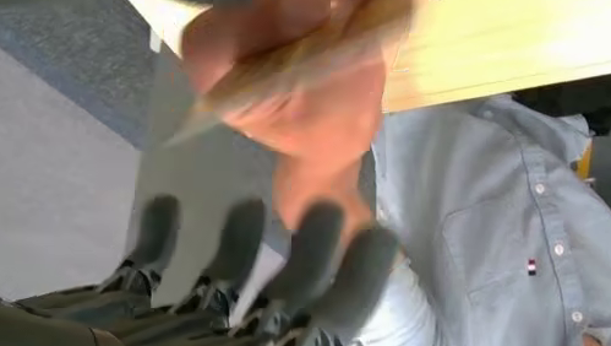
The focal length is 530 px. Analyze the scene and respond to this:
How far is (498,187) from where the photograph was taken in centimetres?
72.5

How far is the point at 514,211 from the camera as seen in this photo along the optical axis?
2.330 ft

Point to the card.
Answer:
(309, 50)

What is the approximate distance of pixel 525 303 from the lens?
0.666 metres

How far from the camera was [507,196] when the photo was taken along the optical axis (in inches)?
28.31

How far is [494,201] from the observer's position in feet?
2.357
